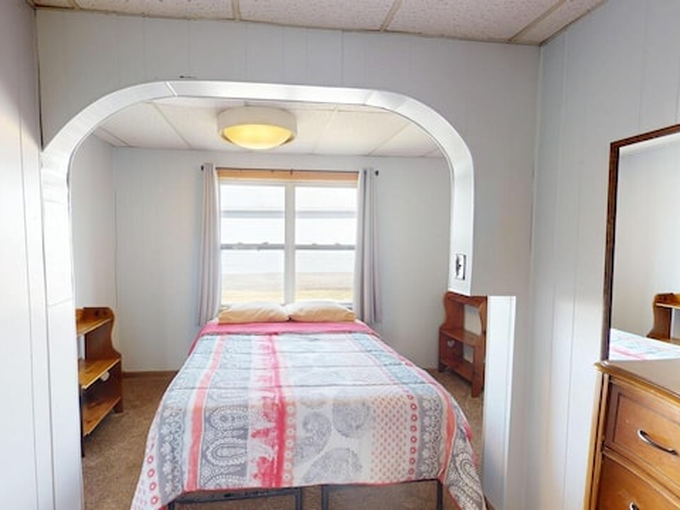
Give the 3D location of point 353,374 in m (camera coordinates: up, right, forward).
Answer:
(-0.71, 0.06, 2.14)

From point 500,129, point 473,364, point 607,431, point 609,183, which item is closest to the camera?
point 607,431

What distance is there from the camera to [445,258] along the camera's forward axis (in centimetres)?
408

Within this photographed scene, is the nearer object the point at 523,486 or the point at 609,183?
the point at 609,183

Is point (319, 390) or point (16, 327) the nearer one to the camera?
point (16, 327)

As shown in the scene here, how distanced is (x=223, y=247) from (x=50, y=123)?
249 centimetres

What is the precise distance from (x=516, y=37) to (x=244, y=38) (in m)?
1.13

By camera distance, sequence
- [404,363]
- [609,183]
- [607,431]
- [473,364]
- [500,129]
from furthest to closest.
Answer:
[473,364]
[404,363]
[500,129]
[609,183]
[607,431]

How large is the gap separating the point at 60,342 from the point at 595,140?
2201 millimetres

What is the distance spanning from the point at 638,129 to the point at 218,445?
2.04 m

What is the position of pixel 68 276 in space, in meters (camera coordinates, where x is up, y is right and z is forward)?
(-0.09, -1.16, 1.39)

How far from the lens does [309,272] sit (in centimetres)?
392

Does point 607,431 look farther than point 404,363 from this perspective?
No

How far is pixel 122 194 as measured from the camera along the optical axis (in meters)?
3.29

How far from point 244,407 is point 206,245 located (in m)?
2.11

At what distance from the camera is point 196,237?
3512 millimetres

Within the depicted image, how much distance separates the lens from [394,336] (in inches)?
158

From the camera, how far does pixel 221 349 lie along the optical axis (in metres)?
2.53

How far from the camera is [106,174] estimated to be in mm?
3118

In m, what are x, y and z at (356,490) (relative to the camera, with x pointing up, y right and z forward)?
(-1.35, 0.08, 2.06)

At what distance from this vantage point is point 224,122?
94.2 inches

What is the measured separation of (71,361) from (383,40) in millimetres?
1883

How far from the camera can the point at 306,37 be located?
4.63 feet
